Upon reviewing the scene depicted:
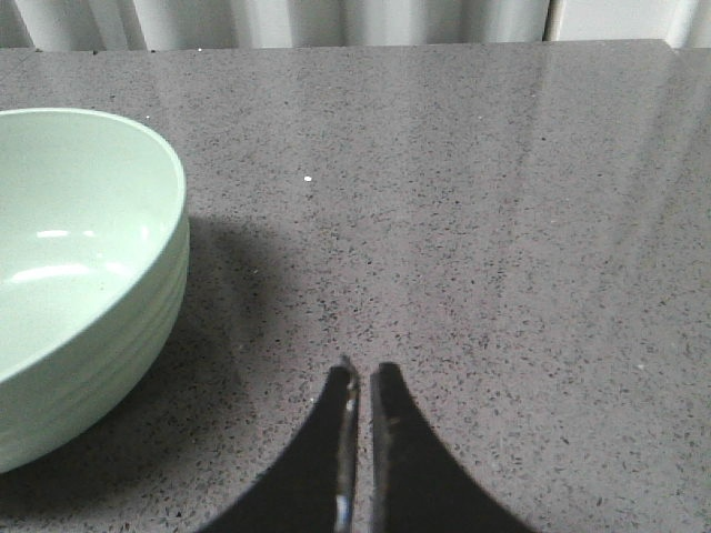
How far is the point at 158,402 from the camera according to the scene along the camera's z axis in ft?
0.873

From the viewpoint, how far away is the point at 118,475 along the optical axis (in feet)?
0.785

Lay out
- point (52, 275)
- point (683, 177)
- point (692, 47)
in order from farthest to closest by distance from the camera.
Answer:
1. point (692, 47)
2. point (683, 177)
3. point (52, 275)

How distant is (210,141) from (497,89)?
0.260 metres

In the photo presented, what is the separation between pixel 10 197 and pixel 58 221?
0.027 meters

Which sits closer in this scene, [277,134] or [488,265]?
[488,265]

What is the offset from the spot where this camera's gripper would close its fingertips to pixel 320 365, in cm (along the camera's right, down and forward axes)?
(-2.1, 2.5, 16.2)

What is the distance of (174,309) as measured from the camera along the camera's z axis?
24.0cm

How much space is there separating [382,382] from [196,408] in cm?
18.8

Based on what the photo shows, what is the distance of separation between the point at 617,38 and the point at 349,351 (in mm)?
482

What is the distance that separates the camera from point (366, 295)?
0.314 meters

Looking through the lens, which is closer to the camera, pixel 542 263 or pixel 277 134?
pixel 542 263

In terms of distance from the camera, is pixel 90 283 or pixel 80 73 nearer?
pixel 90 283

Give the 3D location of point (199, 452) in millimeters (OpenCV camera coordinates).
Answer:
(-72, 89, 246)

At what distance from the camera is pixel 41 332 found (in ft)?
0.954

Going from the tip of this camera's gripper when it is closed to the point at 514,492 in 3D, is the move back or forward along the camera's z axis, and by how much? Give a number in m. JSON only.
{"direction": "forward", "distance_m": 0.111}

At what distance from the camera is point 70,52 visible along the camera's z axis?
23.56 inches

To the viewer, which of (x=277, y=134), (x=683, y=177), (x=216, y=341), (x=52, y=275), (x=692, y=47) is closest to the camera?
(x=216, y=341)

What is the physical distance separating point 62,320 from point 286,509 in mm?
275

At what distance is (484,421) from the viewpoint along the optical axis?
0.253 metres

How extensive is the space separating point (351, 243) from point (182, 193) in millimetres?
140

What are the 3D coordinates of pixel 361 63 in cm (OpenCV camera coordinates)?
(0.2, -19.4, 55.3)

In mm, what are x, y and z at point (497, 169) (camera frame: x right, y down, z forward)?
(102, -64, 405)

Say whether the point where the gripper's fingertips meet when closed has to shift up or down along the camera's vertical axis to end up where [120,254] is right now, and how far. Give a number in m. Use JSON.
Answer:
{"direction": "up", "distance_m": 0.032}

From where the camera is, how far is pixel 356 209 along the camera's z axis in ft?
1.234

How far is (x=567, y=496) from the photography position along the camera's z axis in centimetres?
22.6

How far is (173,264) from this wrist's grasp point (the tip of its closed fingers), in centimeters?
13.0
